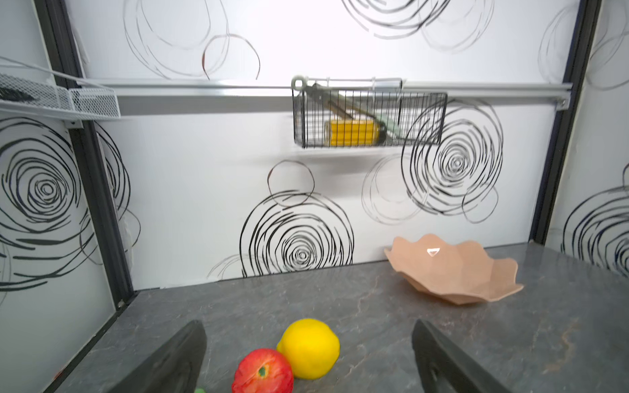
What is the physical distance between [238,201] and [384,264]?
1.362 feet

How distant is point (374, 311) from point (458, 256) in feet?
0.92

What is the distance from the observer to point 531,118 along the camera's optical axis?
0.67 metres

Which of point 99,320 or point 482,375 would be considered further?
point 99,320

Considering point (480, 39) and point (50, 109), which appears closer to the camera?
point (50, 109)

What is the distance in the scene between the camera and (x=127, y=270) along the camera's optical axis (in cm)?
52.7

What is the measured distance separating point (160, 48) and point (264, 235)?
1.490 ft

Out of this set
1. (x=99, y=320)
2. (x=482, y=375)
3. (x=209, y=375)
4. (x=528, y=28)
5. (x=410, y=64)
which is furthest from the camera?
(x=528, y=28)

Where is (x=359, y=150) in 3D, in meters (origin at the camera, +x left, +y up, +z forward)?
(-0.120, 0.114, 0.608)

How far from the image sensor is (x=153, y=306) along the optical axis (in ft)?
1.51

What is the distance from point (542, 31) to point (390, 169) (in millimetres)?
524

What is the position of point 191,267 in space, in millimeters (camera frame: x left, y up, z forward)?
(317, -171, 571)

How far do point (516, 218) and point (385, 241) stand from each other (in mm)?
443

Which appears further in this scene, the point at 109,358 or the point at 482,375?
the point at 109,358

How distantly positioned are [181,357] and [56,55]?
622 mm

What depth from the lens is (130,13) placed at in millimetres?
459

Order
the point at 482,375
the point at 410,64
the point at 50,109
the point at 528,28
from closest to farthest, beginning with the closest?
the point at 482,375
the point at 50,109
the point at 410,64
the point at 528,28

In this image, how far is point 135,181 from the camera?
0.53 meters

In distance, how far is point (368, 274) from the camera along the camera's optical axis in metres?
0.56

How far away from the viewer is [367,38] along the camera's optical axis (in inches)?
21.40

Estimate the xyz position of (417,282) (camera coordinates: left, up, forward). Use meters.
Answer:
(-0.203, -0.158, 0.445)

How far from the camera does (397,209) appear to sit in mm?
655

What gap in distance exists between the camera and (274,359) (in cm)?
26.1
